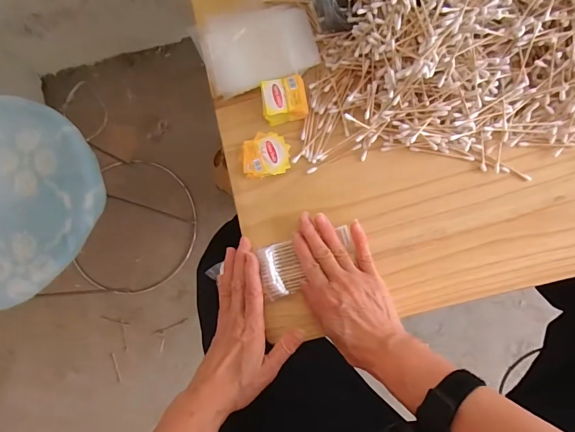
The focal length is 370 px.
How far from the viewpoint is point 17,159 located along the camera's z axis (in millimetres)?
546

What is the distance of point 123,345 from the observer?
92.1 centimetres

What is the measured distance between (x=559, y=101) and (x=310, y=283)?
33.3 centimetres

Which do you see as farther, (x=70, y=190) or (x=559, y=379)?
(x=70, y=190)

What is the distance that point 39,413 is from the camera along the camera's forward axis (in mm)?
921

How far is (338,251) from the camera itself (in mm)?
402

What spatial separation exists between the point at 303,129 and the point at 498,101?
0.212m

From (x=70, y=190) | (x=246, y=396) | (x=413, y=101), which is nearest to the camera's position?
(x=246, y=396)

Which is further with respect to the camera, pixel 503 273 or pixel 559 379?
pixel 559 379

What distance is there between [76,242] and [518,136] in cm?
58.8

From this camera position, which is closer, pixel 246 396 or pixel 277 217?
pixel 246 396

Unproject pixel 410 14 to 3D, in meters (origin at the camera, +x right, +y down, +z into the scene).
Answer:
(0.126, -0.206, 0.382)

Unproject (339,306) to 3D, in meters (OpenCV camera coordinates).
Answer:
(0.051, 0.089, 0.367)

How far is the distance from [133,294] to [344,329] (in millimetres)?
712

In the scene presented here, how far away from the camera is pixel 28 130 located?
547 millimetres

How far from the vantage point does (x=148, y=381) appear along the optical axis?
0.889 metres

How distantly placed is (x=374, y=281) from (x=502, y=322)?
618 millimetres

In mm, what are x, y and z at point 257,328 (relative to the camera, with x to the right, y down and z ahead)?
(-32, 118, 390)

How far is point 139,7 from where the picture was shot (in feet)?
2.816

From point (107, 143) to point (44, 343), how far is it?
52.4 centimetres

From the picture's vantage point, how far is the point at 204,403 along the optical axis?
1.121 feet

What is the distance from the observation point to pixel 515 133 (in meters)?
0.416

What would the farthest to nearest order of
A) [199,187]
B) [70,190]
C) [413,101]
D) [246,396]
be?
1. [199,187]
2. [70,190]
3. [413,101]
4. [246,396]
